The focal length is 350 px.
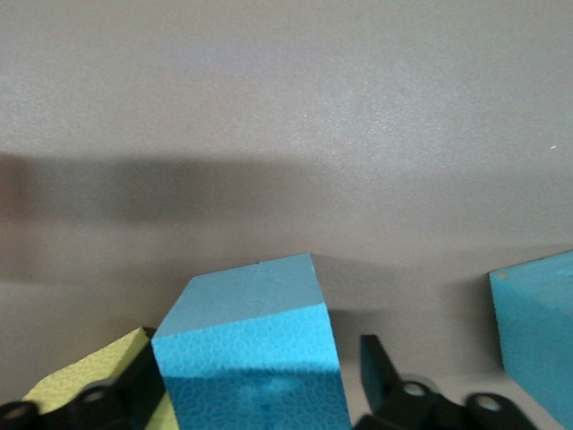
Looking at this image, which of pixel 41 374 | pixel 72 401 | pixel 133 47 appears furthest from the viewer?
pixel 41 374

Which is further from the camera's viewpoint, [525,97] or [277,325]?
[525,97]

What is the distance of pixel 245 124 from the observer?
0.512 feet

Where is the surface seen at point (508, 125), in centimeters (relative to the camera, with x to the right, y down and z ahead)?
(10.2, -4.2, 15.9)

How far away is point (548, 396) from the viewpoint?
14.8 cm

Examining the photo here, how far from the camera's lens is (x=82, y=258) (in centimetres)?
16.4

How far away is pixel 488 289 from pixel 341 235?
0.081 meters

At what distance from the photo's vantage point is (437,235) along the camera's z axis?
0.550 ft

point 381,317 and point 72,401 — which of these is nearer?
point 72,401

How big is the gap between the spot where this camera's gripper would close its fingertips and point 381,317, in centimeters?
5.9

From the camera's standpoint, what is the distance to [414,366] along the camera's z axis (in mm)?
179

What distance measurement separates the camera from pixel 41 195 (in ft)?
0.520

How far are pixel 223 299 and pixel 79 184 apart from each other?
0.296 ft

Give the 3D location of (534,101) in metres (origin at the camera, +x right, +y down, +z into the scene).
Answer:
(0.113, -0.053, 0.158)

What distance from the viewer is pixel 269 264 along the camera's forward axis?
0.528 feet

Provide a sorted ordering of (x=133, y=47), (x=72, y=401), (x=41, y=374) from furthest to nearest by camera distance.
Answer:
(x=41, y=374) > (x=133, y=47) > (x=72, y=401)

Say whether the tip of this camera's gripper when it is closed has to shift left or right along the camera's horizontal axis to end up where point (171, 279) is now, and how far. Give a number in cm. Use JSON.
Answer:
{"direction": "left", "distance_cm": 4.6}

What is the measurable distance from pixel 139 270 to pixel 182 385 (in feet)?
0.238

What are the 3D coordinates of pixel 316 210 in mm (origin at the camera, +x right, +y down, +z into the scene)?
(13, -3, 164)

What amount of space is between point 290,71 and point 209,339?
0.114m

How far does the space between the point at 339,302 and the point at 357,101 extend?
9.6 centimetres

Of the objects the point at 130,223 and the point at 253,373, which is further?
the point at 130,223

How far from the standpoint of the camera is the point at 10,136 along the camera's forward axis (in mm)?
153

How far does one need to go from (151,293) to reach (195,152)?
0.072 m

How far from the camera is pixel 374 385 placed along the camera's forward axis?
0.411 feet

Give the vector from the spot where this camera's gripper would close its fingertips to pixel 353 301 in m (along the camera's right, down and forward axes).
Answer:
(0.043, -0.018, 0.008)

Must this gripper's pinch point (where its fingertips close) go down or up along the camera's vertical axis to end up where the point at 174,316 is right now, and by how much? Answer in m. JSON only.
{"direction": "up", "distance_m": 0.024}
